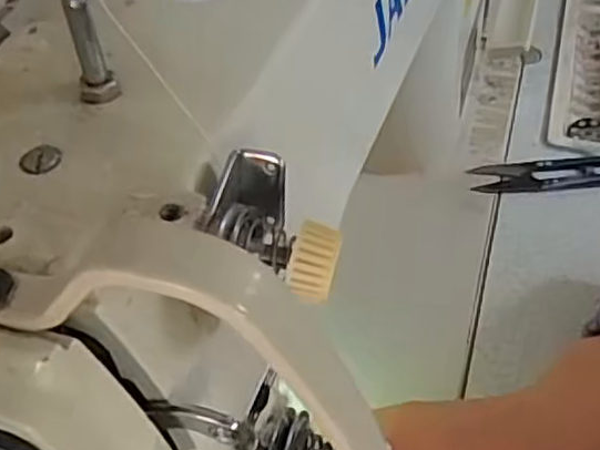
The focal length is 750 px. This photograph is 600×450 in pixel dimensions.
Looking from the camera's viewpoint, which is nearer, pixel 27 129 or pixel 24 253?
pixel 24 253

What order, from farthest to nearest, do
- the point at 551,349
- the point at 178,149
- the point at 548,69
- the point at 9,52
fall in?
1. the point at 548,69
2. the point at 551,349
3. the point at 9,52
4. the point at 178,149

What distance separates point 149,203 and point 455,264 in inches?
11.05

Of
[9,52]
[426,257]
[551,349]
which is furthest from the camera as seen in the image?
[426,257]

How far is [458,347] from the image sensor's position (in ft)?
1.199

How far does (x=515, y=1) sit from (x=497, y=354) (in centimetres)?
24.2

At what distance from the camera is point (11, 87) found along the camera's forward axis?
165 millimetres

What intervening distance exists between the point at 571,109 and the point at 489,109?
5.6 centimetres

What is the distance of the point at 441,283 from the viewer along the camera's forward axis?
388mm

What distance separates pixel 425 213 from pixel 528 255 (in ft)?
0.200

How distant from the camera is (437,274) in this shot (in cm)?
39.0

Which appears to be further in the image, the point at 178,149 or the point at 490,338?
the point at 490,338

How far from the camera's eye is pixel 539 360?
355 mm

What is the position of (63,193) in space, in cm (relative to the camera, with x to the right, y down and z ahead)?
(-4.5, -0.6, 14.2)

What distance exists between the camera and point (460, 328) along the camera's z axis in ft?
1.221

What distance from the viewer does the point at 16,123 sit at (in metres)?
0.155

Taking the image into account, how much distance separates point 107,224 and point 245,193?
2.8 cm

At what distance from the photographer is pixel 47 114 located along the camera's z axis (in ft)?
0.510

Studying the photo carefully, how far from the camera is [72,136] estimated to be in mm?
151

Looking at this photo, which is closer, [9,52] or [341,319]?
[9,52]

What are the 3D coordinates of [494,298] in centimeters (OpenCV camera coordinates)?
(9.9, 3.8, 38.3)

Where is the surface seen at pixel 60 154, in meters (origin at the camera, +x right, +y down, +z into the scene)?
(-0.048, -0.014, 0.148)
